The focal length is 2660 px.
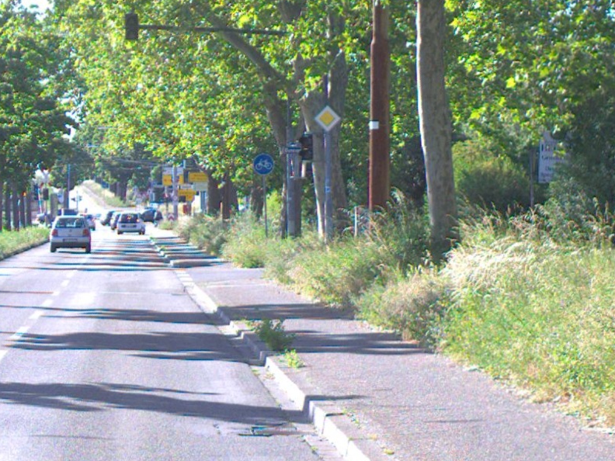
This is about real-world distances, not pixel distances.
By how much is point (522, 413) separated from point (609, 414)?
3.31ft

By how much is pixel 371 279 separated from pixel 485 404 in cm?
1805

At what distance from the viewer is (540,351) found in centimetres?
2122

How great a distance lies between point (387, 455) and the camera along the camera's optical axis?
1618 centimetres

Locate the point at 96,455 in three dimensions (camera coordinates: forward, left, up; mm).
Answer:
(16755, 1328, -1410)

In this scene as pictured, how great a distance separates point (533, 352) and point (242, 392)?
9.72 feet

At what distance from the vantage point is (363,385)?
22534 millimetres

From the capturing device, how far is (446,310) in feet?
92.9

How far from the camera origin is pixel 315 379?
2357 centimetres

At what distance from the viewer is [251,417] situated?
2053 centimetres

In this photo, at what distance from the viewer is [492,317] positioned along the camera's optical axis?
25.4 m

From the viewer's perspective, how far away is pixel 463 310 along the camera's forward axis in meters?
27.6

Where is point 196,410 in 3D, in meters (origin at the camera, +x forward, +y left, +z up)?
(20.75, 0.86, -1.40)

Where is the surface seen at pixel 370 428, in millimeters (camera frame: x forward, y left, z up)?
(18272, -435, -1352)

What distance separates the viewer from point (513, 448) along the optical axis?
53.9 ft
